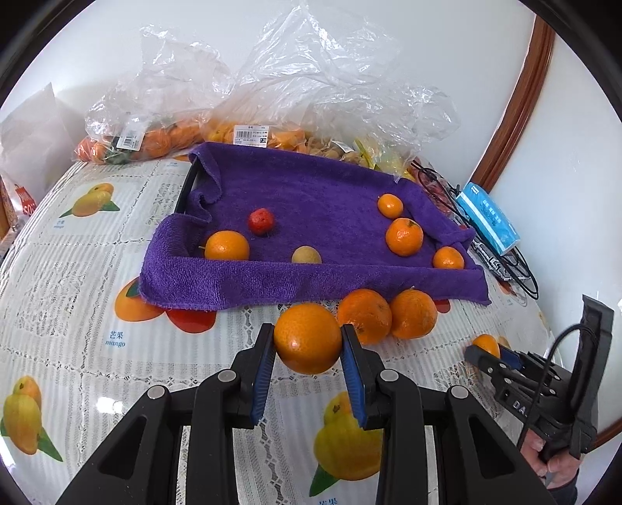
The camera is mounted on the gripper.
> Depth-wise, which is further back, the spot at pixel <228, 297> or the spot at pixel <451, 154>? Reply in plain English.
From the camera's viewpoint, the farther of the spot at pixel <228, 297> and the spot at pixel <451, 154> is the spot at pixel <451, 154>.
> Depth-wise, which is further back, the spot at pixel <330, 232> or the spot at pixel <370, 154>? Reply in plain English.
From the camera's viewpoint, the farther of the spot at pixel <330, 232> and the spot at pixel <370, 154> is the spot at pixel <370, 154>.
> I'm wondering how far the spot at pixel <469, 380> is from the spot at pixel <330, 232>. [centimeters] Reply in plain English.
The estimated distance from the spot at pixel <469, 380> to the spot at pixel <330, 232> is 21.3 centimetres.
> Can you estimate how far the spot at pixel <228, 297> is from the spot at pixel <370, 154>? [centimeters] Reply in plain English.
The real-world distance between the spot at pixel <370, 154> and the spot at pixel <228, 297> is approximately 33.0 centimetres.
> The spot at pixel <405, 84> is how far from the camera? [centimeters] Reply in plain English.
From where the picture was taken, the spot at pixel <405, 84> is about 19.8 centimetres away.
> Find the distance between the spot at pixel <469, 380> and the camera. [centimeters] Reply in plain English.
Measured from the camera, the spot at pixel <469, 380> is 17.6 centimetres away.
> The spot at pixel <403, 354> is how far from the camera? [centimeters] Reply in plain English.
Measured from the camera, the spot at pixel <403, 354> is 17.9 centimetres away.
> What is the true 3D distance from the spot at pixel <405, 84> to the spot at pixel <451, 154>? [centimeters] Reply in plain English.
Measured in 3D, the distance from the spot at pixel <405, 84> to the spot at pixel <451, 154> is 43.8 centimetres.
